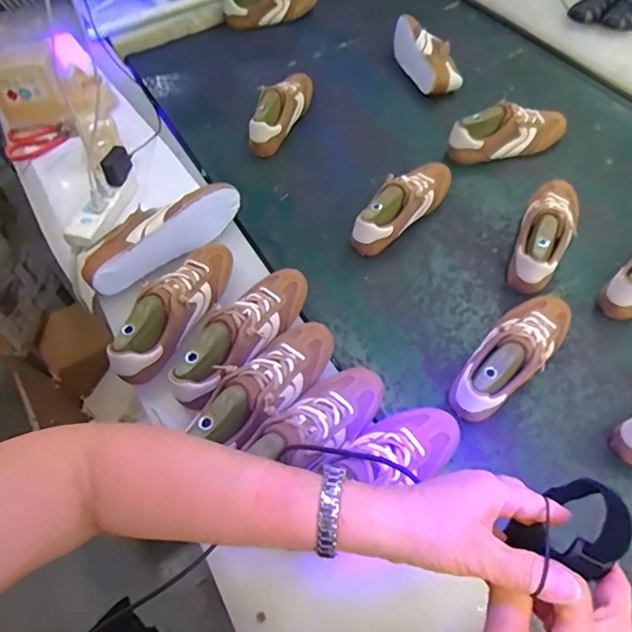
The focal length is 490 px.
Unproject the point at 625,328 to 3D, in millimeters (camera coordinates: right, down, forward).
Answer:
(466, 19, 738)

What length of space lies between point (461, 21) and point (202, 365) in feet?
3.69

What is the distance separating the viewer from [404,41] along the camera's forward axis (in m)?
1.10

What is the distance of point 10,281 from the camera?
3.779 feet

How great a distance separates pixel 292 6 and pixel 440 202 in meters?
0.75

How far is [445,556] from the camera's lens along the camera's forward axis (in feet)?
0.96

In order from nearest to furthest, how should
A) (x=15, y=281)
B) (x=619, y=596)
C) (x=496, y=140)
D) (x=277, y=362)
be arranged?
(x=619, y=596)
(x=277, y=362)
(x=496, y=140)
(x=15, y=281)

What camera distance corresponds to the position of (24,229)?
3.936 feet

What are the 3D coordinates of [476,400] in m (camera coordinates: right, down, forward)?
(0.199, 0.104, 0.608)

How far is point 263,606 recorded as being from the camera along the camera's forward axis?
0.51 meters

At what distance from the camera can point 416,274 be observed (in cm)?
79.9

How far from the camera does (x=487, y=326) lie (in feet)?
2.44

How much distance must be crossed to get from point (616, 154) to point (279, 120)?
64.5 cm

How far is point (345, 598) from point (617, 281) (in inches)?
22.79

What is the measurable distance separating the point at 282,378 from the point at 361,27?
101.8 cm

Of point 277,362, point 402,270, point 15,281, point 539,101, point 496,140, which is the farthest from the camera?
point 15,281

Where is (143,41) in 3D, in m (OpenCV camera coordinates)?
(-0.402, -0.638, 1.139)

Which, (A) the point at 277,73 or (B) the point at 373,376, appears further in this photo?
(A) the point at 277,73

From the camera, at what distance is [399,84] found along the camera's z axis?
3.558 ft

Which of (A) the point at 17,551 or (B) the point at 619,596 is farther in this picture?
(B) the point at 619,596

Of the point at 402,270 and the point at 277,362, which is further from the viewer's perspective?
the point at 402,270

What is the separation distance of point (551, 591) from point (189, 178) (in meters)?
0.85

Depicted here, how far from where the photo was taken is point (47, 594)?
2.648ft
